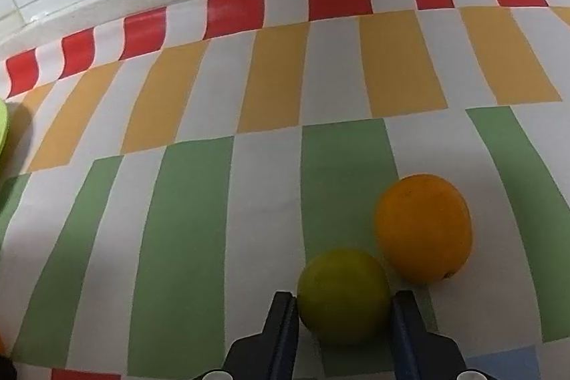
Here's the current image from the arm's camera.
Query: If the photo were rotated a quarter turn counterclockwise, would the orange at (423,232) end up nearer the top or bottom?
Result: top
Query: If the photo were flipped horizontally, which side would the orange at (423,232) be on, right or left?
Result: left
